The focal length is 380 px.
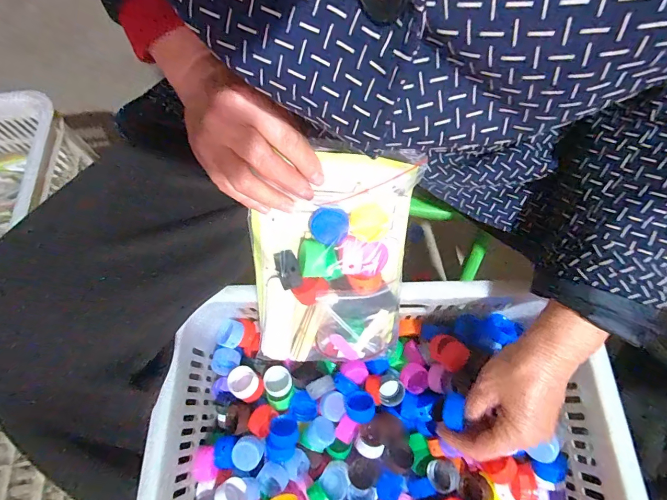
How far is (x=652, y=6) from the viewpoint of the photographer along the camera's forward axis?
0.125 m

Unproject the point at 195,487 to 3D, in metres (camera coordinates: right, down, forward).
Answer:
(-0.144, 0.247, 0.398)

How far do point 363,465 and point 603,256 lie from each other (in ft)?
1.081

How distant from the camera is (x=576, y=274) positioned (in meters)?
0.286

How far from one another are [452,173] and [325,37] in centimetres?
18.2

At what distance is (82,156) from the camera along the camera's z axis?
0.560 metres

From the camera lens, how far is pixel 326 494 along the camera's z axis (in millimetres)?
414

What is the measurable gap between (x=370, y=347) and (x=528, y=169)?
0.715 ft

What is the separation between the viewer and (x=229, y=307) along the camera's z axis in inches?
16.86

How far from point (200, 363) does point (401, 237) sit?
273 mm

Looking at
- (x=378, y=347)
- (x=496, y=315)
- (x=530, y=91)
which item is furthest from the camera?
(x=496, y=315)

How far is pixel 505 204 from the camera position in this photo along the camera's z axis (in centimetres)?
35.6

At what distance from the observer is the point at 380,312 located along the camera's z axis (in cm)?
36.6

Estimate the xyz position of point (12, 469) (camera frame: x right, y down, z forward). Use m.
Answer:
(-0.346, 0.237, 0.413)

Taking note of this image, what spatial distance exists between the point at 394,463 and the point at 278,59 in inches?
16.80

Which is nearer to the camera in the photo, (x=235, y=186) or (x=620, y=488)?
(x=235, y=186)

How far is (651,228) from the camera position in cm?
26.4

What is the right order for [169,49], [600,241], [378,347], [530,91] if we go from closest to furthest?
[530,91] < [600,241] < [169,49] < [378,347]

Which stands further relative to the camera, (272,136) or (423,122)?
(272,136)

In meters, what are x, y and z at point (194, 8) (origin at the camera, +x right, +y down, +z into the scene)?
(-0.062, -0.107, 0.169)

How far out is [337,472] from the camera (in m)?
0.430

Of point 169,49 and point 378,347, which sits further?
point 378,347

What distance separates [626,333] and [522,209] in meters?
0.129
